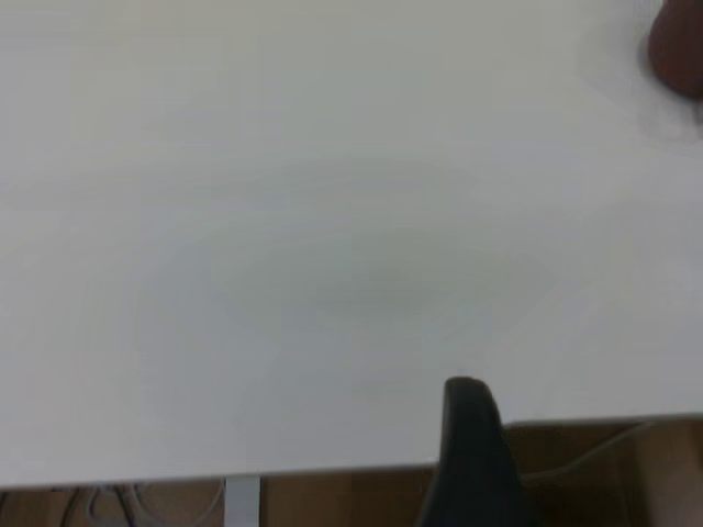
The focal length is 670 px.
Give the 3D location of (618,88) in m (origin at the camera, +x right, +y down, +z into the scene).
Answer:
(0.215, -0.152, 0.562)

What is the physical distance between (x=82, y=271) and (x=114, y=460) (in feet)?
0.471

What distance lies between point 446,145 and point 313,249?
14.0cm

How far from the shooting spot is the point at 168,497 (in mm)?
1108

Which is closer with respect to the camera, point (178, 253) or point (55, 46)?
point (178, 253)

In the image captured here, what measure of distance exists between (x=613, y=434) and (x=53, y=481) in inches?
37.48

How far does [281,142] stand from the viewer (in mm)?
547

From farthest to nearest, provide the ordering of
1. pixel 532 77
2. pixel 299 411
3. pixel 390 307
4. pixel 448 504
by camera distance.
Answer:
pixel 532 77 > pixel 390 307 > pixel 299 411 > pixel 448 504

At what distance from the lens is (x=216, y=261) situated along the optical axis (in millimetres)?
504

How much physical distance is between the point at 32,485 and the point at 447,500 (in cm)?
43.2

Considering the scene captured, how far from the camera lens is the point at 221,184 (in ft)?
1.745

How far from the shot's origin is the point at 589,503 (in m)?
1.105

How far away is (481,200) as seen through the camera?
1.711 ft

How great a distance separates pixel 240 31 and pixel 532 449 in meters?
0.842

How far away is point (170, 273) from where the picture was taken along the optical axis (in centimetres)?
50.1

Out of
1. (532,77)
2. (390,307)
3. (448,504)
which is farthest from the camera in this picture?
(532,77)

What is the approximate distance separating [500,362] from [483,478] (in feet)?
1.267

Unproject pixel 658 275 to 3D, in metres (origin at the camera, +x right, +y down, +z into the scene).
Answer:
(0.217, 0.003, 0.493)

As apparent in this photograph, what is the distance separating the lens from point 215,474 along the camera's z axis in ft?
1.451

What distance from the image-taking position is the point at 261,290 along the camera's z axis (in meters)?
0.494

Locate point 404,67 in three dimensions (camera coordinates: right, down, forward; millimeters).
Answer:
(39, -174, 576)

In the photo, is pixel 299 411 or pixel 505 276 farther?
pixel 505 276

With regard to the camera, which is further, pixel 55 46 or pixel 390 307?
pixel 55 46
